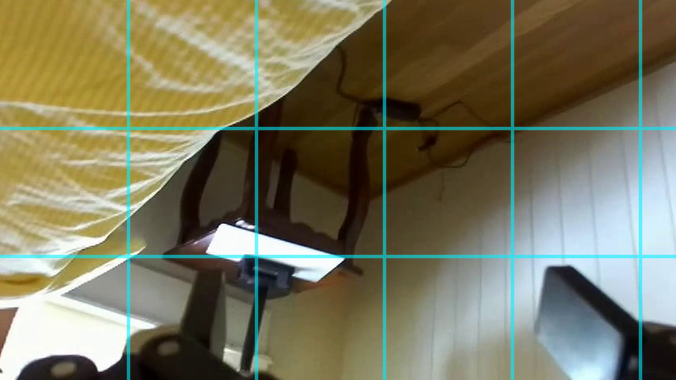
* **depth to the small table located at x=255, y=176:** 5.2 ft
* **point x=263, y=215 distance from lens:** 5.2 ft
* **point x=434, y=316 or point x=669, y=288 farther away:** Point x=434, y=316
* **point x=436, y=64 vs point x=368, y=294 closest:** Point x=436, y=64
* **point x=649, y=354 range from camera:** 0.4 ft
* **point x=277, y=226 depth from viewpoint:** 5.2 ft
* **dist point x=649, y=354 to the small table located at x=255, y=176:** 4.9 ft
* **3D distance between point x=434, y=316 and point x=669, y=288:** 2.2 ft
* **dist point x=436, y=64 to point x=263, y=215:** 2.0 ft
